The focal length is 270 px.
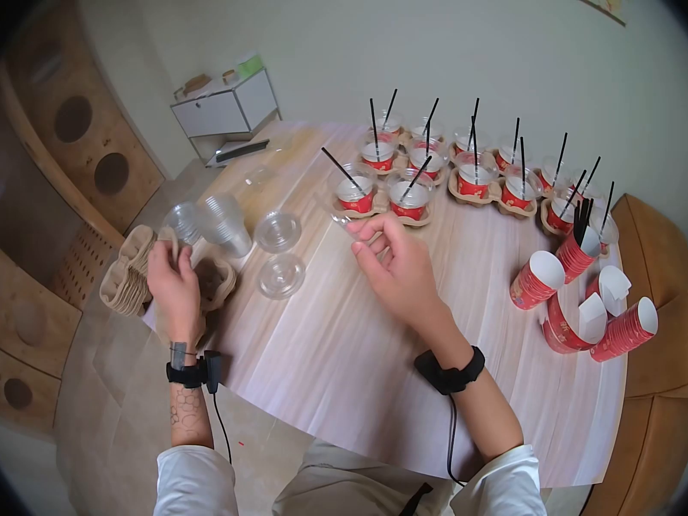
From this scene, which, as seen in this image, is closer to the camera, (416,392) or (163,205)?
(416,392)

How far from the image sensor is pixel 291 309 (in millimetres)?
481

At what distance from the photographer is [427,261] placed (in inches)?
11.20

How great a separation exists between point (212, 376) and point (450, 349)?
359mm

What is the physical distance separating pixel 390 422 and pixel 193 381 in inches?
12.17

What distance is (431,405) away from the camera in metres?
0.36

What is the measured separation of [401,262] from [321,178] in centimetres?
44.0

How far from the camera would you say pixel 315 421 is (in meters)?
0.37

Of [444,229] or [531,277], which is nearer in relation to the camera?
[531,277]

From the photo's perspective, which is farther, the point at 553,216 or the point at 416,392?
the point at 553,216

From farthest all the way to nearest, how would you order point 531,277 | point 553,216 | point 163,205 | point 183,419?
1. point 163,205
2. point 553,216
3. point 531,277
4. point 183,419

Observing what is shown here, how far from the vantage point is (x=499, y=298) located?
16.85 inches

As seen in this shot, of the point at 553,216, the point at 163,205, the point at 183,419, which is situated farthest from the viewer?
the point at 163,205

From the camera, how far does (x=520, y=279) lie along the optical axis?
37.7 cm

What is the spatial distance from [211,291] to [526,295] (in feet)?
2.02

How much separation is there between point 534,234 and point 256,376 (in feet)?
2.12

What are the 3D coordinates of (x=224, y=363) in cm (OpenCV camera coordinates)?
(-22.8, 20.1, 43.9)

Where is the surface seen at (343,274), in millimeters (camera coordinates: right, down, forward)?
(-1, 31, 499)

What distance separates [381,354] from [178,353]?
319 mm

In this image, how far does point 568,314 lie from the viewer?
38.3 centimetres

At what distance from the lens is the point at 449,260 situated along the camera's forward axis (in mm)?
488

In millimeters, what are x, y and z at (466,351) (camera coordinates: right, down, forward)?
(146, 112, 279)

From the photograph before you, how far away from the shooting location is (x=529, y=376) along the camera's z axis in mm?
340
